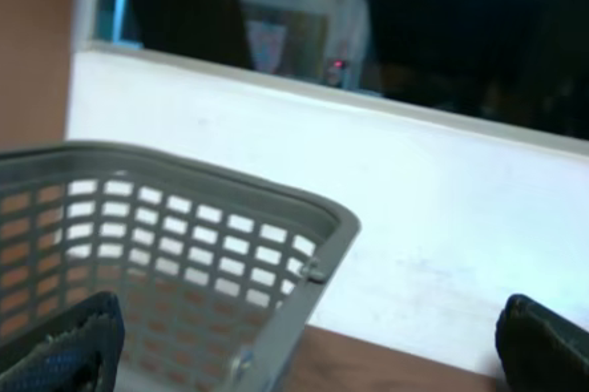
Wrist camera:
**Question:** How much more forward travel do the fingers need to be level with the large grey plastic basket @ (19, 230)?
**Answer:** Still 248 mm.

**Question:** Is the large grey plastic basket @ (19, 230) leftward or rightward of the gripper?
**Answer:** My answer: left.

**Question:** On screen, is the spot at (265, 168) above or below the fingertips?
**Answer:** In the picture, the spot at (265, 168) is above the fingertips.

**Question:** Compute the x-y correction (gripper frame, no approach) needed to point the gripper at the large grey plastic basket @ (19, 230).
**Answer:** You'd move 259 mm left and 150 mm down.

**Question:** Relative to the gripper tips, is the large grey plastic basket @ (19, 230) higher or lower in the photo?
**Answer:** In the photo, the large grey plastic basket @ (19, 230) appears higher than the gripper tips.

